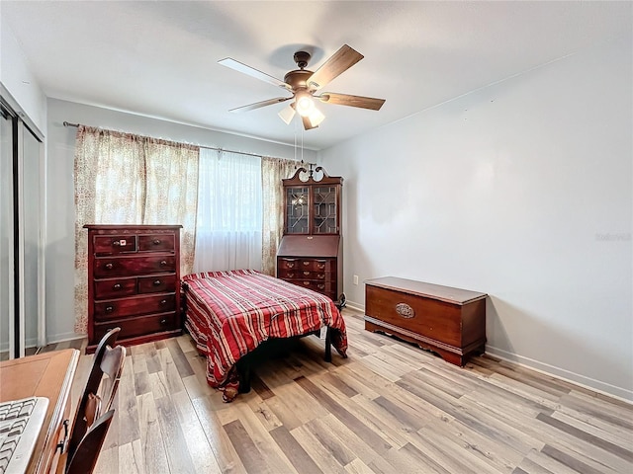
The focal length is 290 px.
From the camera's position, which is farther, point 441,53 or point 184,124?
point 184,124

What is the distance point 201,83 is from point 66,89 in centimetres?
135

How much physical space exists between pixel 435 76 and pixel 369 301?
7.73 feet

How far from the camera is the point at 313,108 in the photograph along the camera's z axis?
2273 millimetres

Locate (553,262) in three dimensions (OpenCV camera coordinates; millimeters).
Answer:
(1932, 206, 2350)

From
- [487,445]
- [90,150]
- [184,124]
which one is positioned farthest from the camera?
[184,124]

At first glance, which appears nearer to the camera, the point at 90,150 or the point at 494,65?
the point at 494,65

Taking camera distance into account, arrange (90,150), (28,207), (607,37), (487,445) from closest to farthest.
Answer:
(487,445)
(607,37)
(28,207)
(90,150)

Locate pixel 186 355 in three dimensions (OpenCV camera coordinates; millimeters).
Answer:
(-1223, 1121, 2709)

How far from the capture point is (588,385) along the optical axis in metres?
2.18

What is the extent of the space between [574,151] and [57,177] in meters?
4.73

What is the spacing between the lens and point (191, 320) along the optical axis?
9.87 ft

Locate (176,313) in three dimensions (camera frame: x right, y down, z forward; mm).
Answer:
(-1542, 845, 3174)

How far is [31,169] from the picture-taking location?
2668 mm

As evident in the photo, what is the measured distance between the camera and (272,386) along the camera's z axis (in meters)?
2.22

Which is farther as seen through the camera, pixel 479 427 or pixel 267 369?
pixel 267 369

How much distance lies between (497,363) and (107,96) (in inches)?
178

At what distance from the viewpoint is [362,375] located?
2375mm

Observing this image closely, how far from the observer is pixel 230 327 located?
210 cm

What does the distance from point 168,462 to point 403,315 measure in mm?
2265

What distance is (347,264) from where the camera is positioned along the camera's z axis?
443 cm

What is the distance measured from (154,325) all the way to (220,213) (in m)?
1.57

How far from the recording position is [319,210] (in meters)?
4.39
